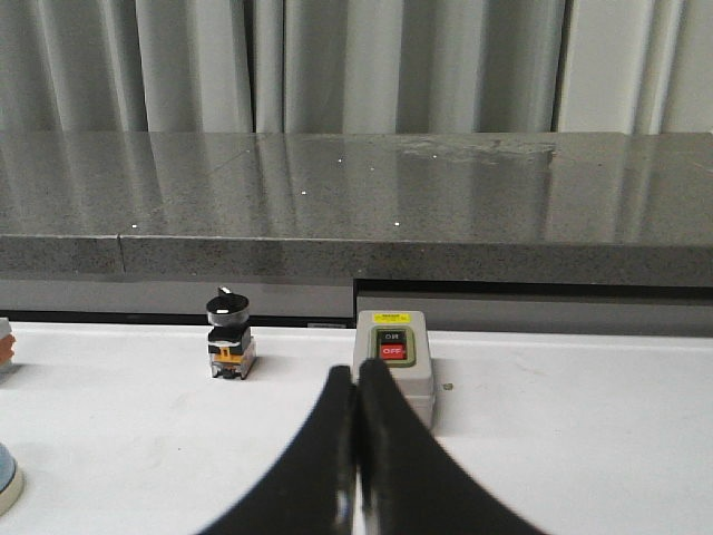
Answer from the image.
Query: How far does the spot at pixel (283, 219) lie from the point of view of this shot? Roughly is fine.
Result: About 57 cm
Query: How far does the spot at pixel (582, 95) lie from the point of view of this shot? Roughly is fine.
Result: About 103 cm
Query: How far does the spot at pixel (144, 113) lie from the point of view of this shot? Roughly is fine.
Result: About 114 cm
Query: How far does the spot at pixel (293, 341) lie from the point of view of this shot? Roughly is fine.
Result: About 52 cm
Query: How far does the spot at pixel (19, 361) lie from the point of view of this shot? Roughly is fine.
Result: About 50 cm
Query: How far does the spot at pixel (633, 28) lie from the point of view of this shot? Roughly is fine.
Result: About 97 cm
